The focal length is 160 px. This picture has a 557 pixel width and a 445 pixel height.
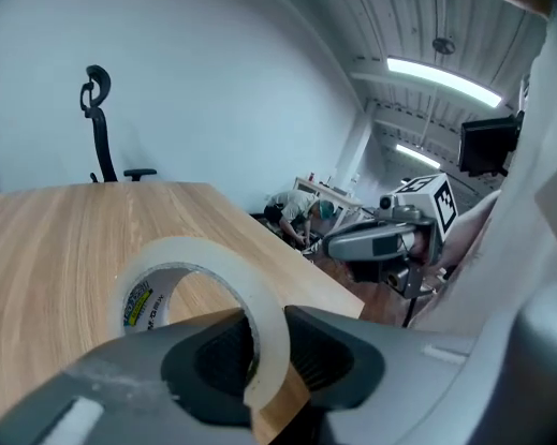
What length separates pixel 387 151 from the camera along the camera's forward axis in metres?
4.50

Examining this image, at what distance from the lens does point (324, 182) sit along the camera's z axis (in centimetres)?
323.9

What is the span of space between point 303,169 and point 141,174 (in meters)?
2.28

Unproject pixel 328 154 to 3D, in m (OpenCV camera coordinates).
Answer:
(0.979, -1.289, 2.938)

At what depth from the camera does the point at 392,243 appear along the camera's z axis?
152 mm

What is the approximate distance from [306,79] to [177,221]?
2274 mm

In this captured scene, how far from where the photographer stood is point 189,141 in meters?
1.19

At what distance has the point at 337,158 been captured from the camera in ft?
10.62

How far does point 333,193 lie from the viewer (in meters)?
2.38

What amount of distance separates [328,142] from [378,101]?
1.68 meters

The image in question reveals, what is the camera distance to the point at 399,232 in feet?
0.49

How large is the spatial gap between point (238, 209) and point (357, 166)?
4153 mm

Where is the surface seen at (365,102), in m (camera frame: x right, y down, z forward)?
(1.853, -2.474, 2.741)

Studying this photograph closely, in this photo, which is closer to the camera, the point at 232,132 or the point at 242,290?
the point at 242,290

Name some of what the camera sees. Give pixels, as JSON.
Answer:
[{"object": "tape", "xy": [194, 257]}]

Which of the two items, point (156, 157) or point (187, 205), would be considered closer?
point (187, 205)

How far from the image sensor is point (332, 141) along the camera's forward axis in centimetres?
277.9

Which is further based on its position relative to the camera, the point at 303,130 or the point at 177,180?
the point at 303,130
